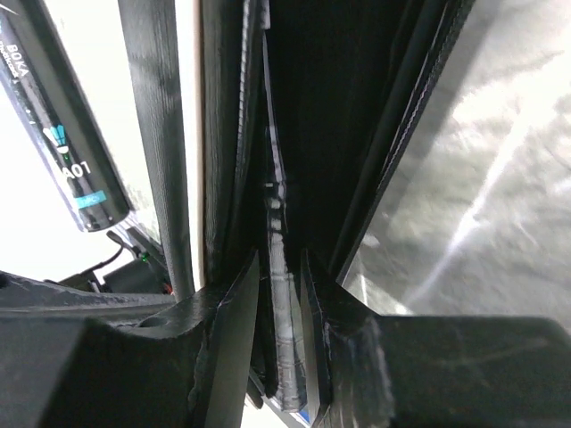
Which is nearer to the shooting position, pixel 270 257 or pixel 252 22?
pixel 252 22

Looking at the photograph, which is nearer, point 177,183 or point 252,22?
point 252,22

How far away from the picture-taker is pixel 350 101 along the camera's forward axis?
0.357 ft

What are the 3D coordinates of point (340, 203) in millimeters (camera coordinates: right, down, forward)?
(18, -3, 131)

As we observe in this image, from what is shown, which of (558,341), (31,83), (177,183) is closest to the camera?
(558,341)

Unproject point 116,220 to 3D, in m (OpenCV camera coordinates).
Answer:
(-0.227, 0.011, 0.451)

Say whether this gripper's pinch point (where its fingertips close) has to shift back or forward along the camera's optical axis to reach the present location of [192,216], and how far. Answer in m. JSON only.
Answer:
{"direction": "back", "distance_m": 0.038}

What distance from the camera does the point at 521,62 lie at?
0.236ft

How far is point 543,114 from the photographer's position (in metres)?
0.073

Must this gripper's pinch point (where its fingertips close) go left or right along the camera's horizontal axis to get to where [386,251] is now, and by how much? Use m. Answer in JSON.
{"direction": "right", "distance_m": 0.040}

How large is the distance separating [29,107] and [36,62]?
0.046 m

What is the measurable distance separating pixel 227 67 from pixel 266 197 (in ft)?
0.189

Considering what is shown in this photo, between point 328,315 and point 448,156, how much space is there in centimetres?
5.3

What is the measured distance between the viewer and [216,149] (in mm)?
98

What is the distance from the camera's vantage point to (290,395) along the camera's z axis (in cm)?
17.0

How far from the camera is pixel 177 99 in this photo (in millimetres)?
96

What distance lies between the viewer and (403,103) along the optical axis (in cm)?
9.5

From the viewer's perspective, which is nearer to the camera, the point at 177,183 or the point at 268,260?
the point at 177,183

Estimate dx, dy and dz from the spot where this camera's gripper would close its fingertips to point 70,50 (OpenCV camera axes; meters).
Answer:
(-0.219, -0.182, 0.201)

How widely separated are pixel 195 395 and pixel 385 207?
0.267ft

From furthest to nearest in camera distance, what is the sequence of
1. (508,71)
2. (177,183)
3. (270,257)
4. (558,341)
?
1. (270,257)
2. (177,183)
3. (508,71)
4. (558,341)

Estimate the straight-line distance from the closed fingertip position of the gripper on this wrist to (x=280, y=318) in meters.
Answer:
0.031

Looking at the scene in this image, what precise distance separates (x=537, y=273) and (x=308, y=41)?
0.091m

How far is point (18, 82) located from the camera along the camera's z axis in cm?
35.6

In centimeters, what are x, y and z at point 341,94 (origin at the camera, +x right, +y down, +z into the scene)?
(1.5, -3.7, 11.0)

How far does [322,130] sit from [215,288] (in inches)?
2.49

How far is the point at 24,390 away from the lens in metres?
0.030
